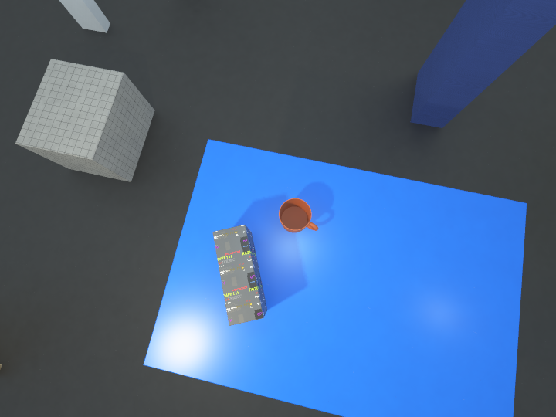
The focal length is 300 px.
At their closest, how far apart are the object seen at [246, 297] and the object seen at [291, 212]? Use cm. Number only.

9

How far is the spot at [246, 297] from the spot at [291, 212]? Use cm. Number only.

29

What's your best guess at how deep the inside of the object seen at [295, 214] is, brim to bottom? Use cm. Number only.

8

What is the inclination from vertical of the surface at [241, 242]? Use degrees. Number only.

90

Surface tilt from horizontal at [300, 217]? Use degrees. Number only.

0

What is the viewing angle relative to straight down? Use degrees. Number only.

12

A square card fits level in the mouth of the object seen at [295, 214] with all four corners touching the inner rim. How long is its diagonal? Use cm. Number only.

8

